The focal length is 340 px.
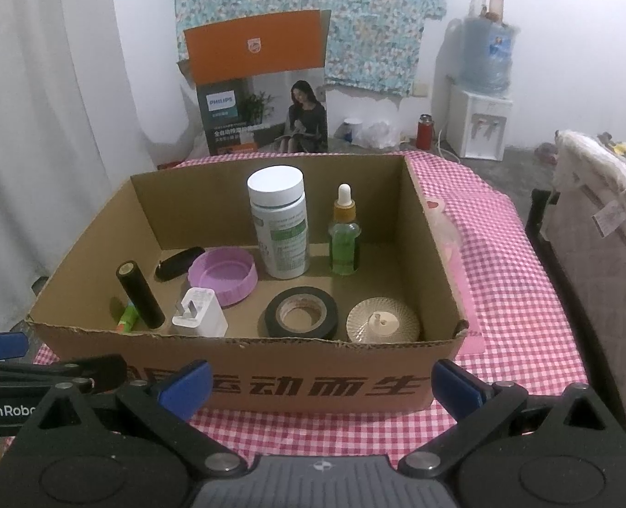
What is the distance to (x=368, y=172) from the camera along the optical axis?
0.335 meters

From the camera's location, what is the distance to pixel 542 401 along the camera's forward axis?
0.071 metres

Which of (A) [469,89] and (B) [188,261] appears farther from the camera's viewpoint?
(A) [469,89]

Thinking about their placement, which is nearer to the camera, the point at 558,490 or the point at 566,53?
the point at 558,490

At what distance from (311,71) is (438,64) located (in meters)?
0.868

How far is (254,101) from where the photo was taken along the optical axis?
1.064 m

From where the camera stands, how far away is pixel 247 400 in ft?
0.750

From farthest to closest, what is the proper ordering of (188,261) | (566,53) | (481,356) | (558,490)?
(566,53) → (188,261) → (481,356) → (558,490)

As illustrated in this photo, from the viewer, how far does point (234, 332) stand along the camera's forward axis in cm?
30.9

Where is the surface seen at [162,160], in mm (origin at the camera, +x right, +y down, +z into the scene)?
(-680, -434, 1427)

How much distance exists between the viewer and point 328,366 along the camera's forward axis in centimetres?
18.6

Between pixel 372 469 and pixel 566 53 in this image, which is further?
pixel 566 53

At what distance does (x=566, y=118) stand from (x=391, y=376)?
2.118 metres

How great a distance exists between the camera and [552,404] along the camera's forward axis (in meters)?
0.068

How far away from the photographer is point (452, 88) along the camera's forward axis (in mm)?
1517

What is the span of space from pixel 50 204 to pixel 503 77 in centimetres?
198.0

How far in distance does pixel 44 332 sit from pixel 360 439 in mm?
250

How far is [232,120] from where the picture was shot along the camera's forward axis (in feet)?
3.605

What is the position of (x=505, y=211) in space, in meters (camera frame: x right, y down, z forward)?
(0.271, -0.064, 0.431)

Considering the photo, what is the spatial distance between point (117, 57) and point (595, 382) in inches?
66.85

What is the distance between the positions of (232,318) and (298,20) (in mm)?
958

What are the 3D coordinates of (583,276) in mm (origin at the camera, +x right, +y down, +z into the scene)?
(531, 31, 526)

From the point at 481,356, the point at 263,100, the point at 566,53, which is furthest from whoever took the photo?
the point at 566,53
